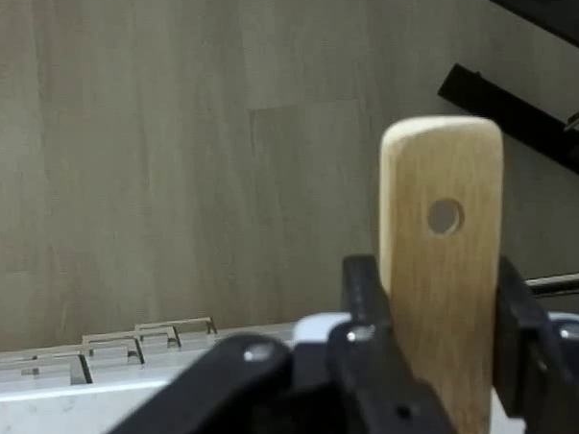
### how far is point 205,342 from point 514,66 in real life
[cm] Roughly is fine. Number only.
88

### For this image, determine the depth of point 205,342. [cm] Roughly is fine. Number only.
103

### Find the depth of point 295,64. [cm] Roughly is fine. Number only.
151

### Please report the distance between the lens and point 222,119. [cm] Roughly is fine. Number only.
152

